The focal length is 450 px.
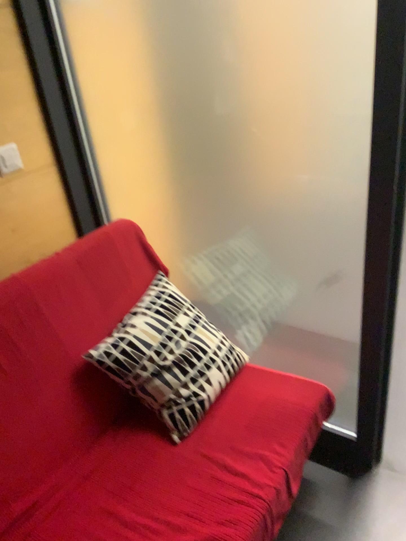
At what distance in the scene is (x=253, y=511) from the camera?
1.12 meters

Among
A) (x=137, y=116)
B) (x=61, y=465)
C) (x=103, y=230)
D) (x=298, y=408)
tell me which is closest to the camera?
(x=61, y=465)

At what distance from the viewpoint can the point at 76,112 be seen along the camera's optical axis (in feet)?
5.36

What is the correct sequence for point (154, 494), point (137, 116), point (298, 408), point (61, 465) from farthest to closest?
point (137, 116) → point (298, 408) → point (61, 465) → point (154, 494)

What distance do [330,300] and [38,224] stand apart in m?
1.27

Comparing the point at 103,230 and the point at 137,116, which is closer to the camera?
the point at 103,230

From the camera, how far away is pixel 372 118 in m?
1.05

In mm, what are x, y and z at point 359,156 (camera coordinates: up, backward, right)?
(273, -1142, 397)

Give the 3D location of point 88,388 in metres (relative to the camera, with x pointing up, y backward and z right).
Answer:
(-0.39, -1.42, -0.36)

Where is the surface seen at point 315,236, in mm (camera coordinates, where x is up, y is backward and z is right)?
(105, -1708, 427)

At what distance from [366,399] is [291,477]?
34 cm

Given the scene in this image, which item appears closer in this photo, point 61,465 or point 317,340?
point 61,465

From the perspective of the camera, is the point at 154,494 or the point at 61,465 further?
the point at 61,465

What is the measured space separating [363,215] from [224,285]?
0.68 meters

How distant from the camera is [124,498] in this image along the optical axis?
1192 mm

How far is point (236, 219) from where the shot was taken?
174 cm

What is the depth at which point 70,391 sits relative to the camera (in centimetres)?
137

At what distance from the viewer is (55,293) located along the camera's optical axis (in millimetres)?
1355

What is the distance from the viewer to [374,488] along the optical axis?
5.01 ft

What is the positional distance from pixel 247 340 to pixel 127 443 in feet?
2.01

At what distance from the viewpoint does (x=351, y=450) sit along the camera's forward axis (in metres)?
1.59

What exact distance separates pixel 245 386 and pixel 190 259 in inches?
20.6

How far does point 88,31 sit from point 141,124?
13.8 inches
